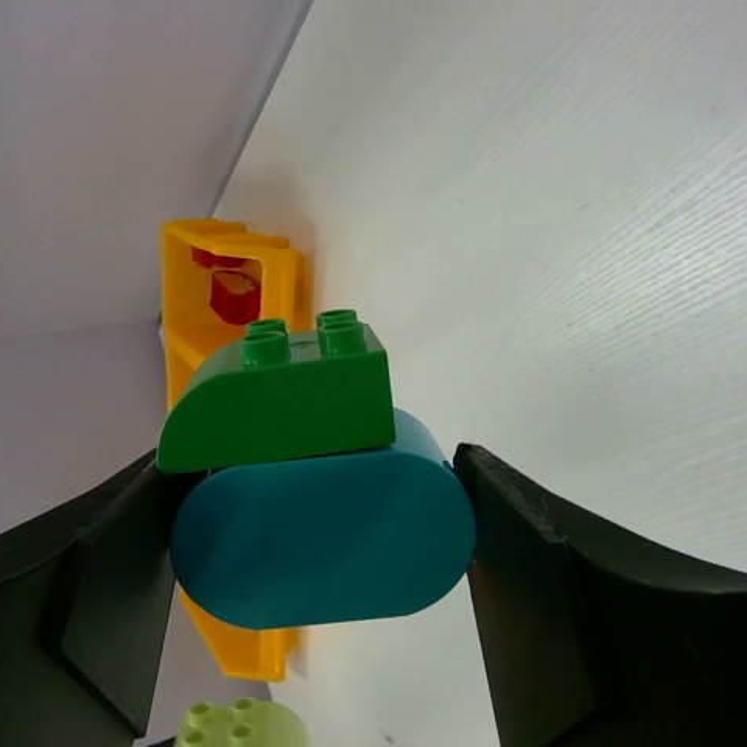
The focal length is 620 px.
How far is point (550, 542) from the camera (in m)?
0.084
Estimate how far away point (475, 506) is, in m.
0.126
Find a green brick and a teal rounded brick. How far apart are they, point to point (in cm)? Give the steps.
Green brick: at (276, 396), depth ≈ 11.9 cm
Teal rounded brick: at (355, 536), depth ≈ 12.5 cm
Offset across the image ≈ 3.3 cm
Depth offset = 12.5 − 11.9 = 0.6 cm
Total distance = √(offset across the image² + depth offset²) = √(3.3² + 0.6²) = 3.4 cm
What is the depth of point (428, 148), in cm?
38.3
